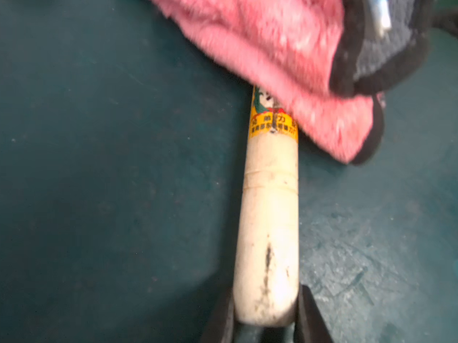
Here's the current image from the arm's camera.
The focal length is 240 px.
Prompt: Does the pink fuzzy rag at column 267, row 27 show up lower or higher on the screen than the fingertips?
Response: higher

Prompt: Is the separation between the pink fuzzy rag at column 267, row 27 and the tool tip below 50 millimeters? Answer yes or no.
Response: no

